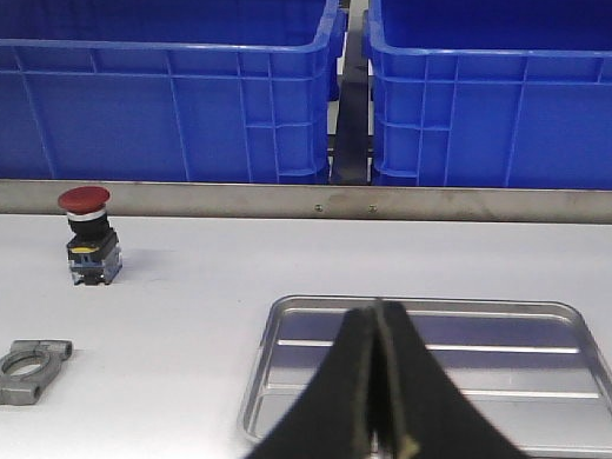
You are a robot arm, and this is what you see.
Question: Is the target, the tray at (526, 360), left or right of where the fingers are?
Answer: right

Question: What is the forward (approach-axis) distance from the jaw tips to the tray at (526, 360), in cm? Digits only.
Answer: 23.0

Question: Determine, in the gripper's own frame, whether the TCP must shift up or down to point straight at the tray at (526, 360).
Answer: down

